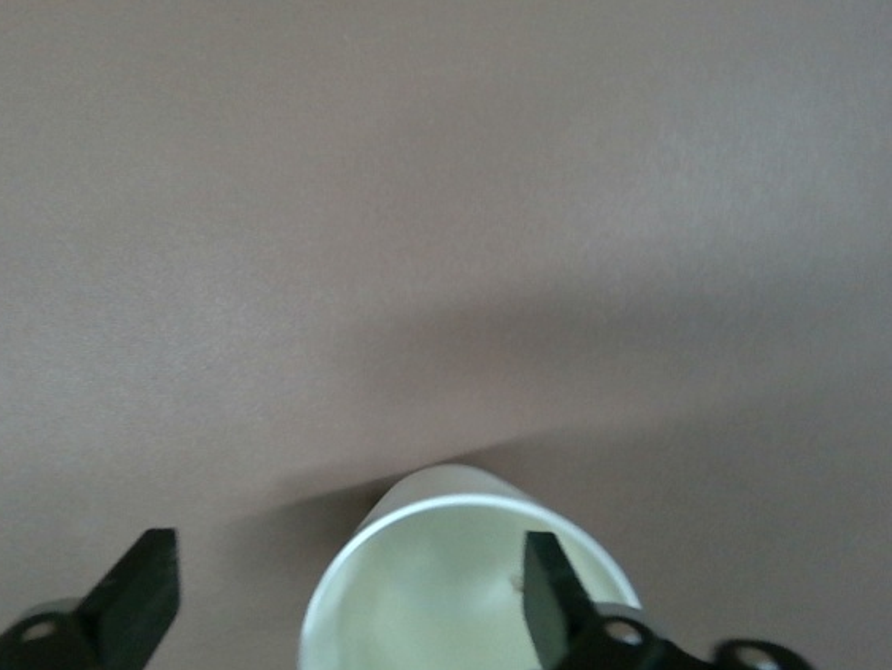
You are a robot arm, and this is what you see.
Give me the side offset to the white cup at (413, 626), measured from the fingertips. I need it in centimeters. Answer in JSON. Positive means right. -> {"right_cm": 1.8}
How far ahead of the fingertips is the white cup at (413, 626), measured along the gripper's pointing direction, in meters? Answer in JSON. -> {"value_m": 0.036}
